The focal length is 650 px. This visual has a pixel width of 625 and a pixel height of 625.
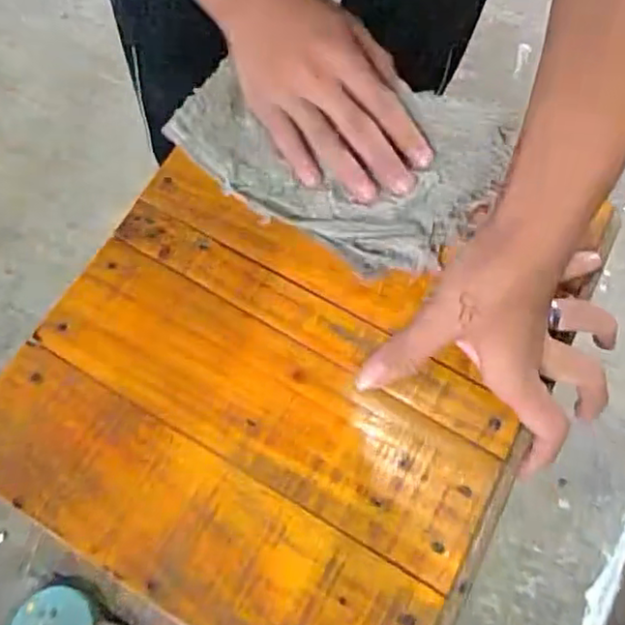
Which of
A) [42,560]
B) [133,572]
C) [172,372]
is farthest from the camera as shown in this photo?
[42,560]

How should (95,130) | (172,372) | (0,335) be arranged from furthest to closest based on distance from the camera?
(95,130), (0,335), (172,372)

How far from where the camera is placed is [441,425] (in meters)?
0.360

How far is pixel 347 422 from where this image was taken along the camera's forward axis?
14.15 inches

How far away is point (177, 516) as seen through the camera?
1.135 ft

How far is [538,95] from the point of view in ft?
0.821

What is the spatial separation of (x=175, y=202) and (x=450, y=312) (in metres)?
0.193

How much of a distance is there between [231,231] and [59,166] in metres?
0.725

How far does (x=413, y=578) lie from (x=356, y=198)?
215mm

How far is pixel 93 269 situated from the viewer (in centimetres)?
39.4

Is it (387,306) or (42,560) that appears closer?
(387,306)

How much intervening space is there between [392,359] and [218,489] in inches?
4.53

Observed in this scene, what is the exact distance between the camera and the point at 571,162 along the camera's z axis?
252 millimetres

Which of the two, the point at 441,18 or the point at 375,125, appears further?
the point at 441,18

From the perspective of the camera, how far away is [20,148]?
1.007m

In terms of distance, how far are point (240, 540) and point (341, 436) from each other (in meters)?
0.073

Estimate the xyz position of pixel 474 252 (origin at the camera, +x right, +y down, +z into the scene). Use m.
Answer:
(0.079, -0.030, 0.313)

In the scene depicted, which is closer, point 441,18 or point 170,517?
point 170,517

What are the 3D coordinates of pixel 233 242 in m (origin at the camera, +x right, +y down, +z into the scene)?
(-0.049, -0.044, 0.401)

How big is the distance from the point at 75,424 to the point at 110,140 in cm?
80.1

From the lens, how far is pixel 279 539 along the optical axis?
340mm

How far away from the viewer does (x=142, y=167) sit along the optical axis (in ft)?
3.452

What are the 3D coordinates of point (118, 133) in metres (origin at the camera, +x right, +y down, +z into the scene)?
(-0.325, -0.301, 1.063)
